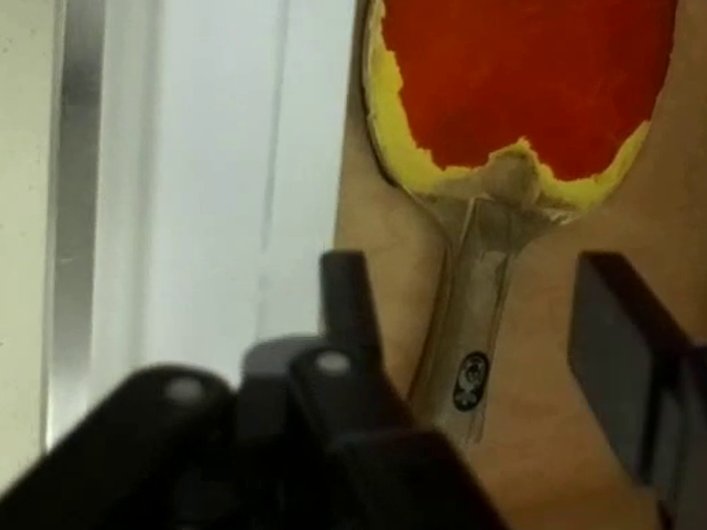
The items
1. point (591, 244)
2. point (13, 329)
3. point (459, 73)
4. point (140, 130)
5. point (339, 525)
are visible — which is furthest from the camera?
point (13, 329)

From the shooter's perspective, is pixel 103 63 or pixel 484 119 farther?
pixel 484 119

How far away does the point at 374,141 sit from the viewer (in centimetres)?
38.4

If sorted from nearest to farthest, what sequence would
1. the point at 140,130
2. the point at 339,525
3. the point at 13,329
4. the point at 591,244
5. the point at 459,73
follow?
the point at 339,525 < the point at 140,130 < the point at 459,73 < the point at 591,244 < the point at 13,329

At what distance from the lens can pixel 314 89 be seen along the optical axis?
0.236 metres

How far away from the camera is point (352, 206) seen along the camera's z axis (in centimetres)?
39.4

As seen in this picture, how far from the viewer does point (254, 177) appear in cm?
24.4

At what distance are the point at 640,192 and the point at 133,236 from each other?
0.857 feet

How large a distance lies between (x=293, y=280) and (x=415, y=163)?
0.158 metres

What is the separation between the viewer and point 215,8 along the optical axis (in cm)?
25.8

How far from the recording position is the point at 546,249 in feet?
1.483

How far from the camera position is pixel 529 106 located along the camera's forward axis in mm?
415

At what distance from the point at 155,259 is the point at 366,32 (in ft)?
0.432

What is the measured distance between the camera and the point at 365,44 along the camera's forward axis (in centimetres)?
37.3

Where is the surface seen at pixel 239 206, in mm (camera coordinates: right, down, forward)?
(-29, -15, 251)

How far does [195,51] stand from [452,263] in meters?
0.181

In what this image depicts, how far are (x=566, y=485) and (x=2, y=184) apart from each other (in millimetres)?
695

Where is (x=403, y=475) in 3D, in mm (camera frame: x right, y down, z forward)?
(5, 20, 98)

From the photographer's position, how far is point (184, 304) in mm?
278

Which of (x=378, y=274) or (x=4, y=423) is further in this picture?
(x=4, y=423)

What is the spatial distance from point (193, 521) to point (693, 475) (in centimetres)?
5.8

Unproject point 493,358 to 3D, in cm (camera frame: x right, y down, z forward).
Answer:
(5.9, 3.9, 43.4)

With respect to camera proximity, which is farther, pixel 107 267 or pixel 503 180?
pixel 503 180
